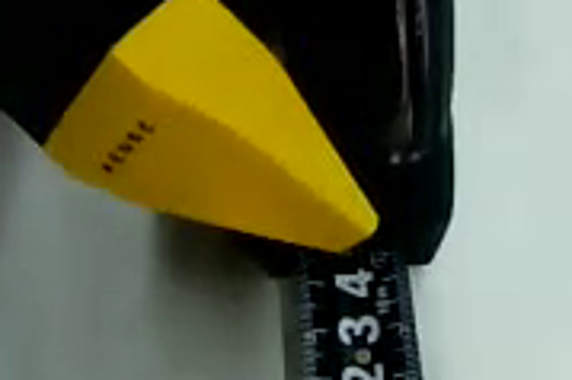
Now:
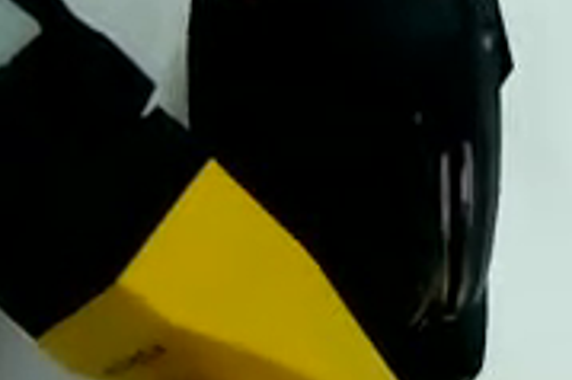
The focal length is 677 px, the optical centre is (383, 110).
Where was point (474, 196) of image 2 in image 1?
[430, 42]
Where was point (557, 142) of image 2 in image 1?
[533, 41]
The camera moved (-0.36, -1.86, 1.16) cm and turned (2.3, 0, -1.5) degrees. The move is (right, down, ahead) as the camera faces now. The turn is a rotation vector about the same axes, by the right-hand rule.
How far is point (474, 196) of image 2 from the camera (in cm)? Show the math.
In image 1: (430, 42)
Lens distortion: small
Without the rotation = (430, 42) rotated by (-2.3, 0, 1.5) degrees = (431, 71)
Parallax in y = 71 − 196 = -125 px
Pixels from centre = 71 − 110 = -39 px
Depth = (focal length × move down − pixels from centre × move ahead) ÷ parallax = (677 × (-1.86) − (-39) × 1.16) ÷ (-125) = (-1259.22 − (-45.24)) ÷ (-125) = -1213.98 ÷ (-125) = 9.7 cm
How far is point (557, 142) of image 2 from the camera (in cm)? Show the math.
In image 1: (533, 41)
Lens distortion: small
Without the rotation = (533, 41) rotated by (-2.3, 0, 1.5) degrees = (534, 72)
Parallax in y = 72 − 142 = -70 px
Pixels from centre = 72 − 110 = -38 px
Depth = (focal length × move down − pixels from centre × move ahead) ÷ parallax = (677 × (-1.86) − (-38) × 1.16) ÷ (-70) = (-1259.22 − (-44.08)) ÷ (-70) = -1215.14 ÷ (-70) = 17.4 cm
